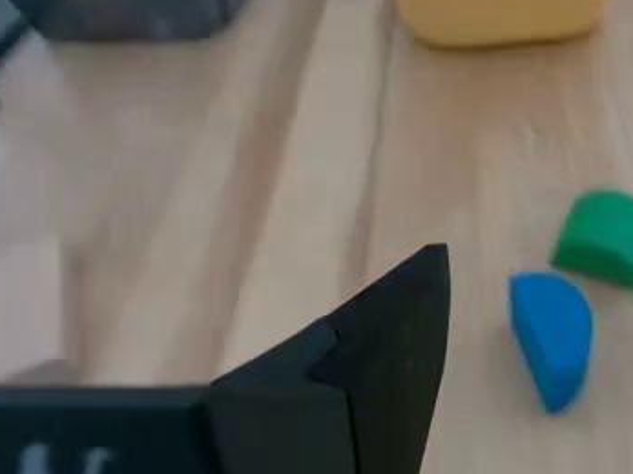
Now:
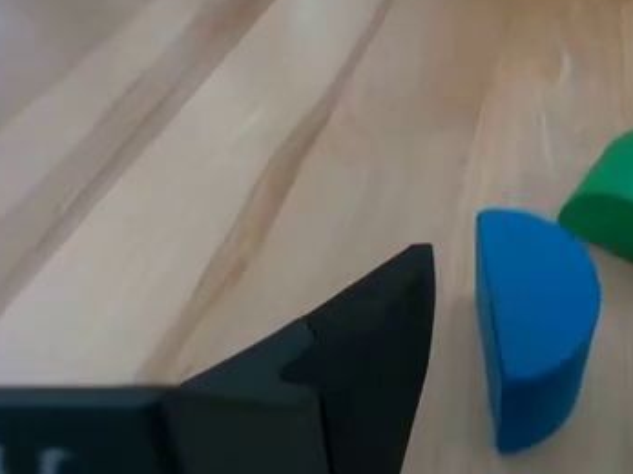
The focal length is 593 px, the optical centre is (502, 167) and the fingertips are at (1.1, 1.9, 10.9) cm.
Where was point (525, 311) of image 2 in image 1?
[551, 335]
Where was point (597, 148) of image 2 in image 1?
[566, 203]
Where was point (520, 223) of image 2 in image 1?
[538, 280]
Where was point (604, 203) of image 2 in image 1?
[581, 248]
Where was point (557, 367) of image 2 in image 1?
[577, 365]
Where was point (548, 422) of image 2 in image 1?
[574, 394]
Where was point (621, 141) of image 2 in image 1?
[582, 199]
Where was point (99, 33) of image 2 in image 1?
[170, 172]
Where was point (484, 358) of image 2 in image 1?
[529, 365]
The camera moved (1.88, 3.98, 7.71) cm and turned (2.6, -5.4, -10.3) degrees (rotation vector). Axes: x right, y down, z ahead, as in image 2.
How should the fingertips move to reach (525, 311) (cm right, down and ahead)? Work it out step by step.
Match in image 1: (551, 335)
Lens distortion: small
Without the rotation = (551, 335) rotated by (-2.6, 5.4, 10.3) degrees = (574, 378)
Shift in y = 378 − 311 = 67 px
Pixels from centre = 378 − 167 = 211 px
Depth = (focal length × move down − pixels from centre × move ahead) / shift = (593 × 3.98 − 211 × 7.71) / 67 = (2360.14 − 1626.81) / 67 = 733.33 / 67 = 10.9 cm
Right of the camera = (x − centre x) × depth / focal length = (525 − 502) × 10.9 / 593 = 0.4 cm
Down from the camera = (y − centre y) × depth / focal length = (311 − 167) × 10.9 / 593 = 2.6 cm
From the fingertips = (right, down, depth) − fingertips = (0.4, 2.6, 10.9) − (1.1, 1.9, 10.9) = (-0.7, 0.7, 0.0) cm
Between the fingers? yes
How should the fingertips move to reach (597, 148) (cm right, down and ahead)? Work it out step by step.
Match in image 1: (566, 203)
Lens distortion: small
Without the rotation = (566, 203) rotated by (-2.6, 5.4, 10.3) degrees = (613, 247)
Shift in y = 247 − 148 = 99 px
Pixels from centre = 247 − 167 = 80 px
Depth = (focal length × move down − pixels from centre × move ahead) / shift = (593 × 3.98 − 80 × 7.71) / 99 = (2360.14 − 616.8) / 99 = 1743.34 / 99 = 17.6 cm
Right of the camera = (x − centre x) × depth / focal length = (597 − 502) × 17.6 / 593 = 2.8 cm
Down from the camera = (y − centre y) × depth / focal length = (148 − 167) × 17.6 / 593 = -0.6 cm
From the fingertips = (right, down, depth) − fingertips = (2.8, -0.6, 17.6) − (1.1, 1.9, 10.9) = (1.7, -2.5, 6.7) cm
Between the fingers? no
